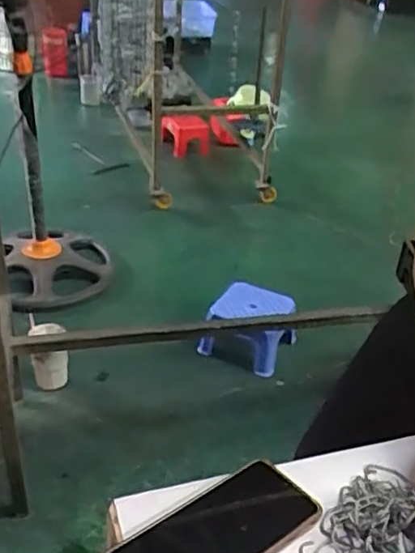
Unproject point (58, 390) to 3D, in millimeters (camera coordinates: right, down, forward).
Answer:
(-419, 324, 1779)

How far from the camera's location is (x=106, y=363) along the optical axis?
6.059 ft

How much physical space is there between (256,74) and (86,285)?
4.162ft

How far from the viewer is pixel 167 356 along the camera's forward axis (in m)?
1.865

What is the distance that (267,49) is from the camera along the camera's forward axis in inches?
102.81

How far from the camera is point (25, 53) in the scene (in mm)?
1757

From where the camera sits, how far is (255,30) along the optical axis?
2487mm

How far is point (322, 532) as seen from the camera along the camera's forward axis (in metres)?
0.490

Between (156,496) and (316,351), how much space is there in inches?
56.54

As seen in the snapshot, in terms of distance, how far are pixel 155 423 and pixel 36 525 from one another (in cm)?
44.9

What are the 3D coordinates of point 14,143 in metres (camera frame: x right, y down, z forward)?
(-0.576, -0.395, 1.968)

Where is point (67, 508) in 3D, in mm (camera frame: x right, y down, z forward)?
(-320, 531, 1420)

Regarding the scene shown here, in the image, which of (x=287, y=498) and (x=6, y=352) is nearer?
(x=287, y=498)

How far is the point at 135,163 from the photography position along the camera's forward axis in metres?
2.806

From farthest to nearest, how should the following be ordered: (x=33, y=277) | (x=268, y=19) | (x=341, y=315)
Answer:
(x=268, y=19), (x=33, y=277), (x=341, y=315)

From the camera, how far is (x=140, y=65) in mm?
2823

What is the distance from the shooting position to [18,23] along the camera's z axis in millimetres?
1681

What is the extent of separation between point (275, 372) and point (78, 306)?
68.6cm

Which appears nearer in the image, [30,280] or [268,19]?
[30,280]

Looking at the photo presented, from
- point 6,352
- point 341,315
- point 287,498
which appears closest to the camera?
point 287,498

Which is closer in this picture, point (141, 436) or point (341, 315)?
point (341, 315)

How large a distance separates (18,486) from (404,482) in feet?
3.681

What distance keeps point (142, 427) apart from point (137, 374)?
0.557 feet
